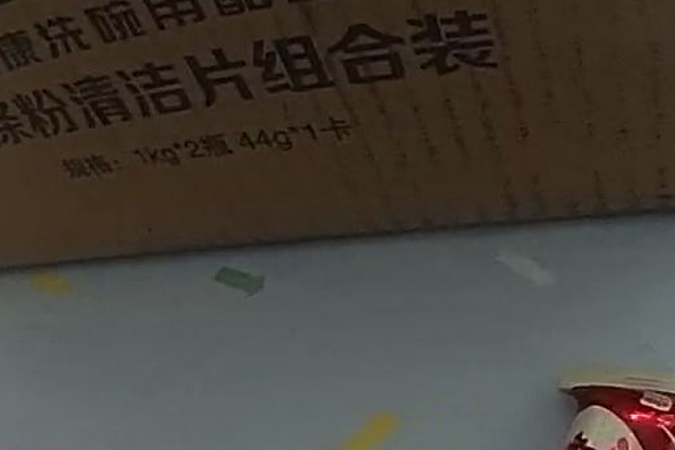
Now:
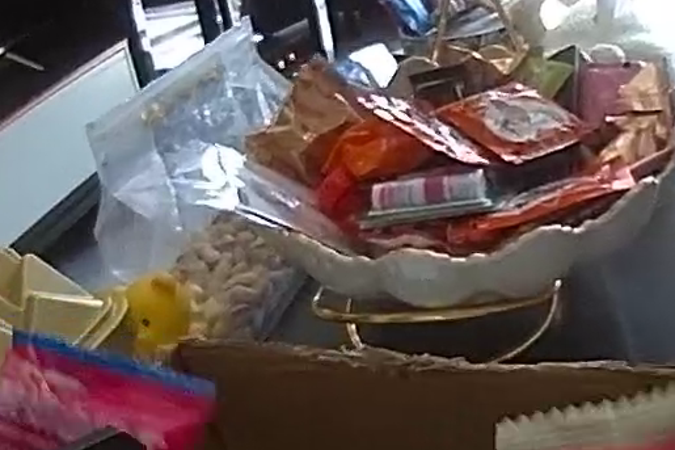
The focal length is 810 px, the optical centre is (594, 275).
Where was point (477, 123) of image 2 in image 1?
out of view
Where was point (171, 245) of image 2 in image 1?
out of view
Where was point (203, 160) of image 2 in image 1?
out of view
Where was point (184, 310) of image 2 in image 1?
out of view
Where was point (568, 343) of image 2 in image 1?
out of view
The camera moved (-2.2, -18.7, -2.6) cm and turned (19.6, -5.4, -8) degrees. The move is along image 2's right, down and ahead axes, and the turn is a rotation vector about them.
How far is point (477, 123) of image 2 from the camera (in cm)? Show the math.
Match in image 1: out of view, so can't triangulate
Depth ≈ 49.9 cm
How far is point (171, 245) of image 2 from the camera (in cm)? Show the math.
Match in image 1: out of view, so can't triangulate
Depth ≈ 46.6 cm
